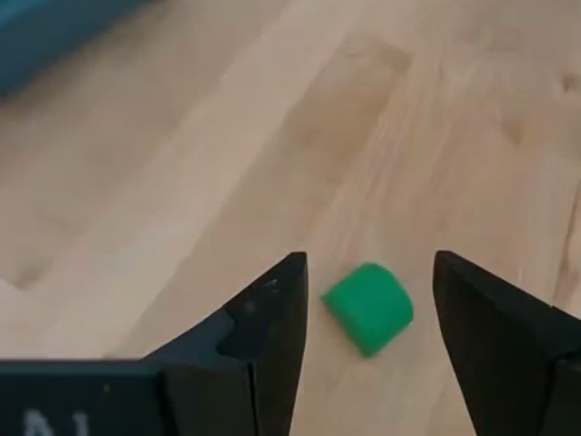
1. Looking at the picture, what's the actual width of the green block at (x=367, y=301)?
3.3 cm.
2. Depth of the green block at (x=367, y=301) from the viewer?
19.8 cm.
